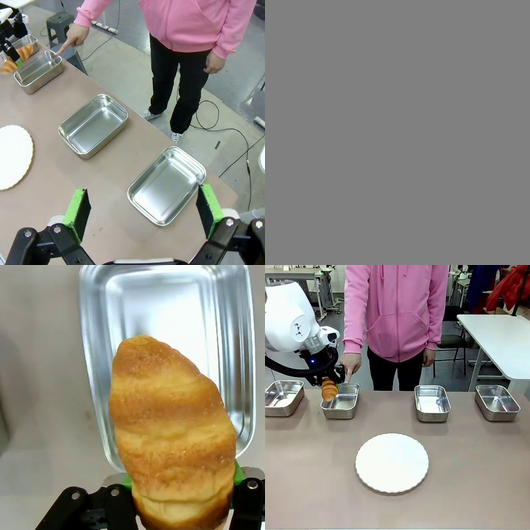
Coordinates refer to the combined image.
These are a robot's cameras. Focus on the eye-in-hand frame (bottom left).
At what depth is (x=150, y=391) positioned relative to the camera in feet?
0.321

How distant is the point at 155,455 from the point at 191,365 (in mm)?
40

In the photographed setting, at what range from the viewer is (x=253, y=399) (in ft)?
0.612

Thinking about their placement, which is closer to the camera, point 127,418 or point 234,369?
point 127,418

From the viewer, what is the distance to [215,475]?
0.097m

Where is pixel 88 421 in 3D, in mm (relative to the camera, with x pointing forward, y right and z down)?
(253, -44, 24)

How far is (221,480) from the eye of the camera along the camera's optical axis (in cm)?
9.8

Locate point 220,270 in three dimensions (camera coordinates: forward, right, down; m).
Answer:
(0.189, 0.074, -0.110)

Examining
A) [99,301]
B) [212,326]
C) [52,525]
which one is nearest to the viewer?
[52,525]

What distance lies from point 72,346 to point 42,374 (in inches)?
1.65

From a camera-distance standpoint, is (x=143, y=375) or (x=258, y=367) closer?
(x=143, y=375)

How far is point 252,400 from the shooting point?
187 mm

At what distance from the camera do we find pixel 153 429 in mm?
99

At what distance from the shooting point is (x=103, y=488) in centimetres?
11.7

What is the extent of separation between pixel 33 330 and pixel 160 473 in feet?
0.634

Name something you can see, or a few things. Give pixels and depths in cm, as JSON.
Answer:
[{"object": "container", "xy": [165, 293], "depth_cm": 21.3}, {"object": "bread", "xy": [172, 440], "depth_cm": 9.7}]

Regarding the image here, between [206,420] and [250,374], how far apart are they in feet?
0.359

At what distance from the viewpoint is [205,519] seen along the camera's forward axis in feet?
0.321
